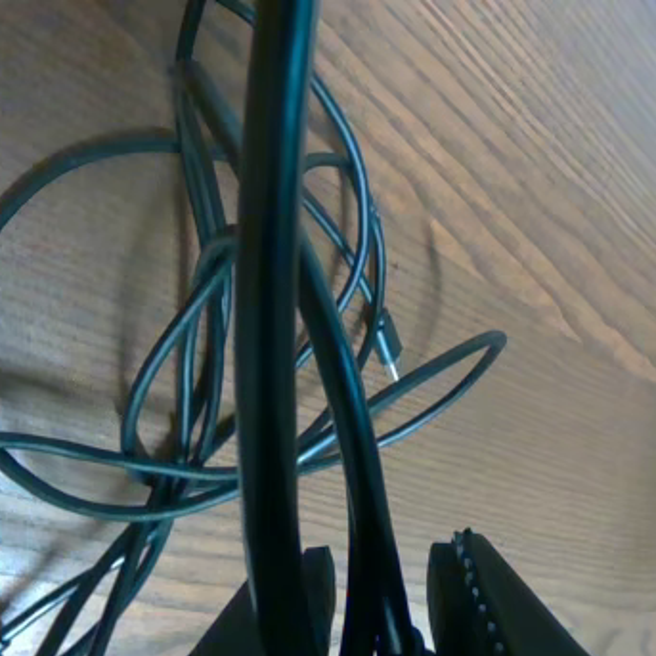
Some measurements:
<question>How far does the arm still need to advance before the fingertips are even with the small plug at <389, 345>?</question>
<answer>approximately 178 millimetres</answer>
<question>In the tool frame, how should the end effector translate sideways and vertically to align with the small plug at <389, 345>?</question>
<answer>7 millimetres right, then 50 millimetres down</answer>
